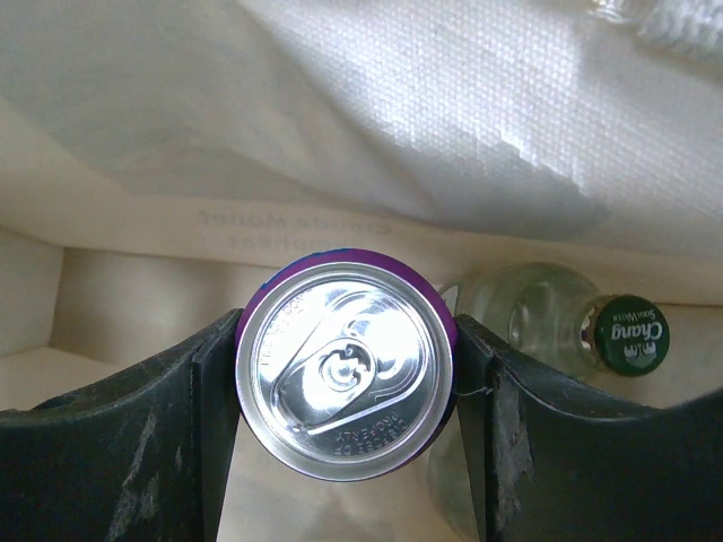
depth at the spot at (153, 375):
8.7cm
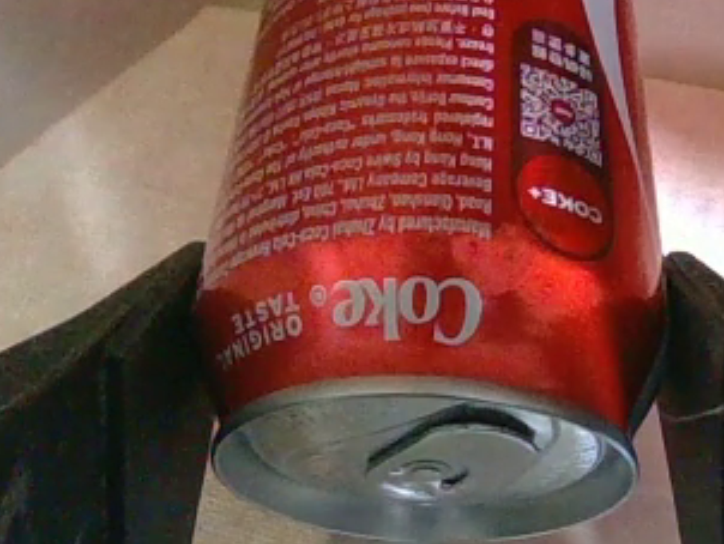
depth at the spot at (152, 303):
11.7cm
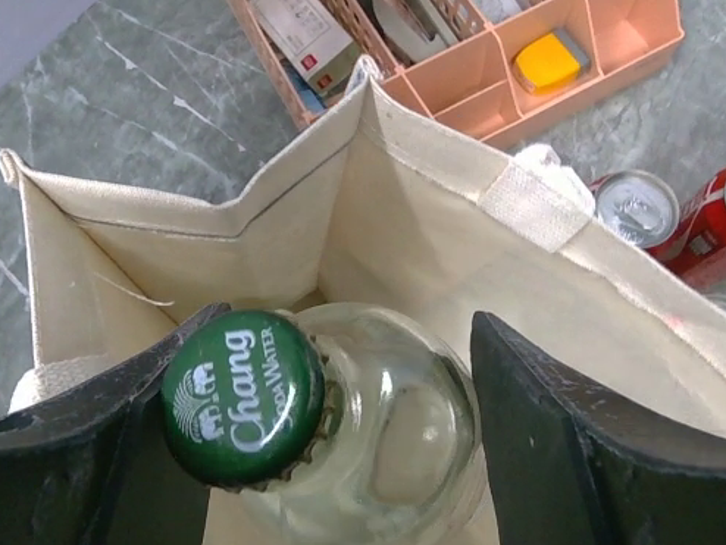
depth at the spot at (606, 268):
23.2cm
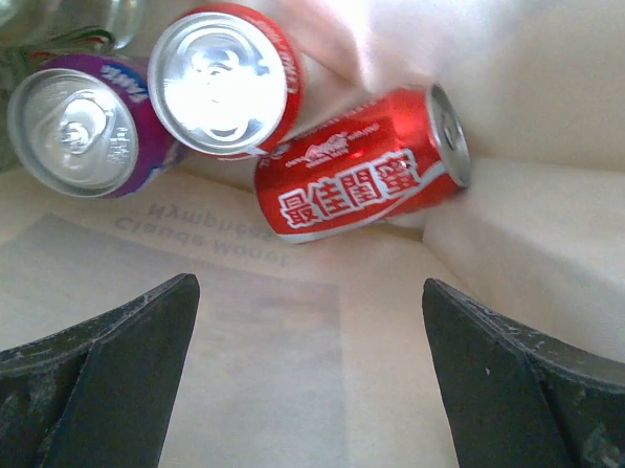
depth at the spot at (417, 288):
22.8cm
